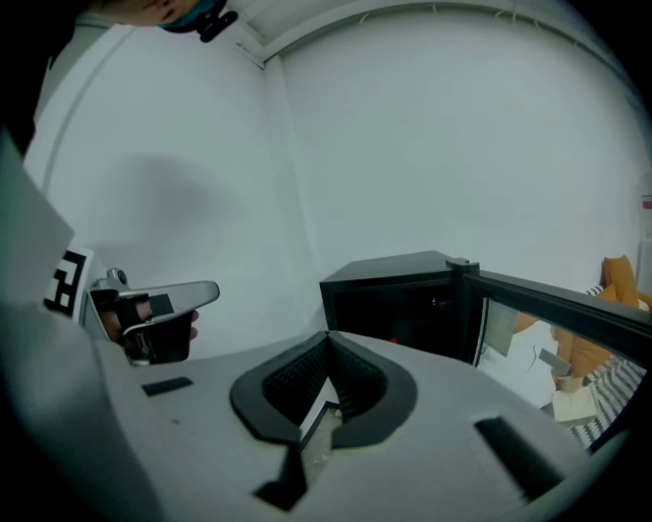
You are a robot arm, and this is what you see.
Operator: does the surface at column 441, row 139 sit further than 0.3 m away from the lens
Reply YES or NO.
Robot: YES
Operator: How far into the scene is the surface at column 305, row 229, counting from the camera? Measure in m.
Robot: 0.75 m
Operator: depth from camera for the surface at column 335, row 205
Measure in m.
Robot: 0.69 m
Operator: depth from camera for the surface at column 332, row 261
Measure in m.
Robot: 0.73 m
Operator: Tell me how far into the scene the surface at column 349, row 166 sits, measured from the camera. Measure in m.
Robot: 0.64 m
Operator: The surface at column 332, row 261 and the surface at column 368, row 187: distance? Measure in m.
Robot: 0.38 m
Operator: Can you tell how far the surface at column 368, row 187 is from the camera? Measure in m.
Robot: 0.62 m
